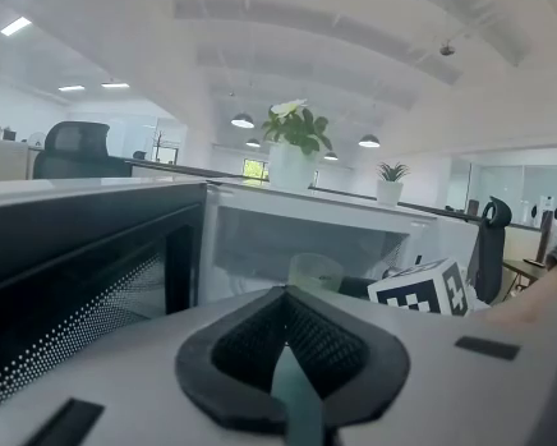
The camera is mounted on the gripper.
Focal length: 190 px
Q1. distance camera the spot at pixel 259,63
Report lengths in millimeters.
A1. around 3139 mm

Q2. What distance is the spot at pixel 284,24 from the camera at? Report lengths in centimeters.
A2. around 216 cm

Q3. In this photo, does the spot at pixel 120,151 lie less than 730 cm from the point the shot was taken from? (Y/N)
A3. Y

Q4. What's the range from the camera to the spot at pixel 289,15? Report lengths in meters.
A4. around 1.96 m

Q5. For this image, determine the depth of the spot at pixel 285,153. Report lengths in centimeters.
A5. around 28 cm

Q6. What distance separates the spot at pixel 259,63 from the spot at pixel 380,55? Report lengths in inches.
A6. around 94 in

